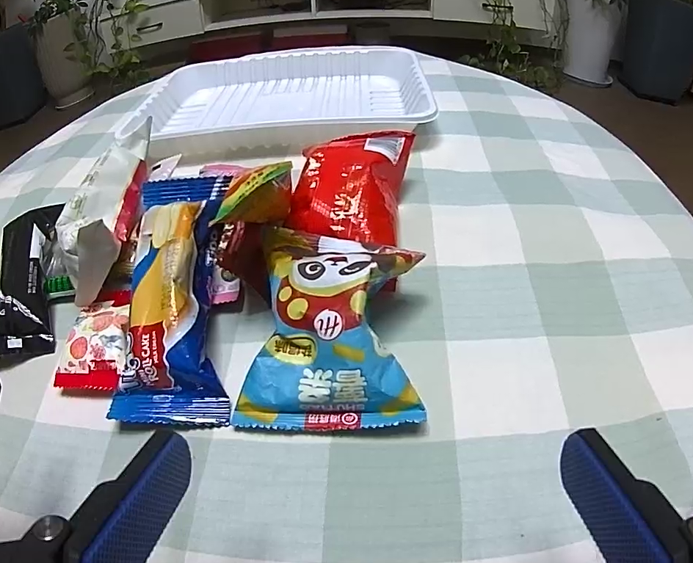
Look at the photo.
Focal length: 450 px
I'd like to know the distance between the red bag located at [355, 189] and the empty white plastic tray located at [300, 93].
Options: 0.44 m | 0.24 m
0.24 m
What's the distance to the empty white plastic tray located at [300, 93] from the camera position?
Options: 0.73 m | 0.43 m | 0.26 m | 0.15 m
0.43 m
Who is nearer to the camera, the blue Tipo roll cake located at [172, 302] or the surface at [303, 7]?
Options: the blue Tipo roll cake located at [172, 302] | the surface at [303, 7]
the blue Tipo roll cake located at [172, 302]
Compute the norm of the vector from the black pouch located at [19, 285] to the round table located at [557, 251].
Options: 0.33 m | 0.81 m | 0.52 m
0.33 m
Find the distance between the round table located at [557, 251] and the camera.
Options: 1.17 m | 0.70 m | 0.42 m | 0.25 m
0.25 m
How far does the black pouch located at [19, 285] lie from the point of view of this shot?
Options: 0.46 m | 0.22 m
0.22 m
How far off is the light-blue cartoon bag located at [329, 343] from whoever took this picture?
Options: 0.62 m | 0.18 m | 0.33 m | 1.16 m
0.18 m
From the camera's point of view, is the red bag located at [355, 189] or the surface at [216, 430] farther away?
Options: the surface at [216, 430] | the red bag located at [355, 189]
the red bag located at [355, 189]
